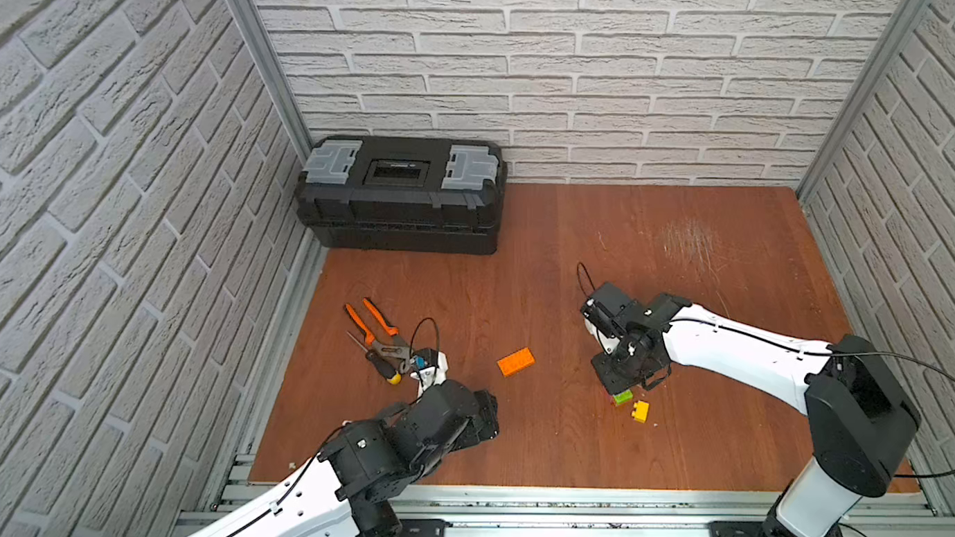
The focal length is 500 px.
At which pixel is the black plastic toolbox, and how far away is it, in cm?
(405, 193), 98.4 cm
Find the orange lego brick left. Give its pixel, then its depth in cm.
(522, 358), 94.7 cm
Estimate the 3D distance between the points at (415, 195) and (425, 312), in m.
0.238
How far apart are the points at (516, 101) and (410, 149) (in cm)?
24.9
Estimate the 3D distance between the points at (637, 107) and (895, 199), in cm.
52.8
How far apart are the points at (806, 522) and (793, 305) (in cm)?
50.8
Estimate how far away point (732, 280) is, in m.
1.072
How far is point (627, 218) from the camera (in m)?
1.182
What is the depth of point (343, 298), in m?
1.037
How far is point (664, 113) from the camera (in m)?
1.103
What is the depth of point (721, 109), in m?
1.097
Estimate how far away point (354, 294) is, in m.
1.047
